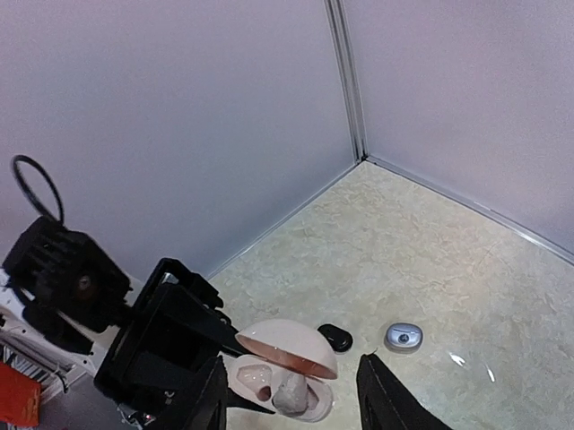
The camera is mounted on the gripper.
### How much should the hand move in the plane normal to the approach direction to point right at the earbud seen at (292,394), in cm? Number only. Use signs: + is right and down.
0, 2

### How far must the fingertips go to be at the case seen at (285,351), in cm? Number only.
2

